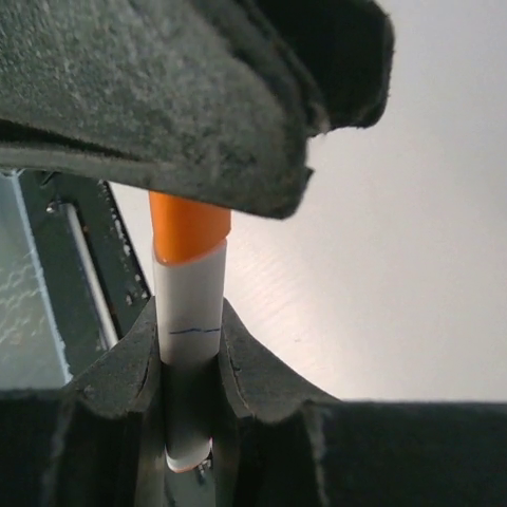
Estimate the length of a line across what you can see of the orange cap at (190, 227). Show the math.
Actual size ≈ 1.3 cm
Edge pixels: (153, 227), (229, 227)
Size in the image = 229 - 153 = 76 px
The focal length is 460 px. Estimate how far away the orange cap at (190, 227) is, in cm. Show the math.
Distance from the camera = focal length × actual size / size in the image = 460 × 1.3 / 76 = 7.9 cm
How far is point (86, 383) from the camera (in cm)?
8.0
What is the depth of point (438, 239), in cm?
26.0
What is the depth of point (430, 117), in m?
0.27
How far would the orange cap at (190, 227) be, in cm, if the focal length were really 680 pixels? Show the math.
Distance from the camera = focal length × actual size / size in the image = 680 × 1.3 / 76 = 11.6 cm
